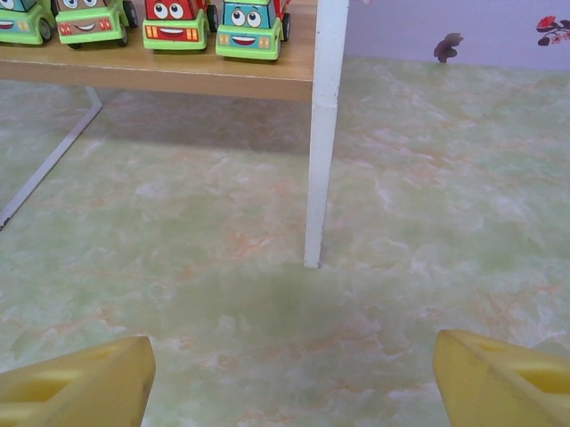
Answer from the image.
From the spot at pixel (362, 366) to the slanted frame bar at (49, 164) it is 35.8 centimetres.
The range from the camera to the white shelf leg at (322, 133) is 17.4 centimetres.
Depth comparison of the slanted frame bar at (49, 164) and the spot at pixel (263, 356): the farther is the slanted frame bar at (49, 164).
